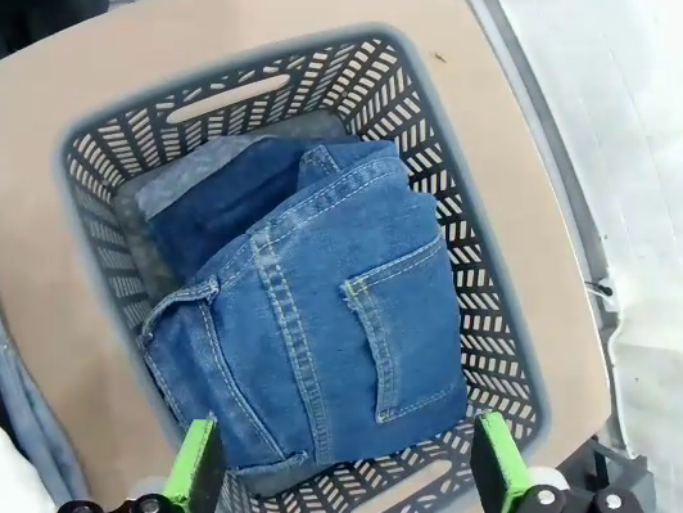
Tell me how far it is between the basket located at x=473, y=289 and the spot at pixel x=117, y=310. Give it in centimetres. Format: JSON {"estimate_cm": 22.8}
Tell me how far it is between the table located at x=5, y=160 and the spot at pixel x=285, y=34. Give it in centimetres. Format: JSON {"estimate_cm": 26.1}
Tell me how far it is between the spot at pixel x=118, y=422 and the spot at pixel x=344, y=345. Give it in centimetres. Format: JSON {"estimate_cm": 20.7}
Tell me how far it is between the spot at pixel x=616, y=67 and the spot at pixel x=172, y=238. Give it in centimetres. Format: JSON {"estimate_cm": 146.8}
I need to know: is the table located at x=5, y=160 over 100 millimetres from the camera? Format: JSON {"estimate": true}
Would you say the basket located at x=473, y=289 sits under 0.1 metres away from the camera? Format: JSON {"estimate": false}
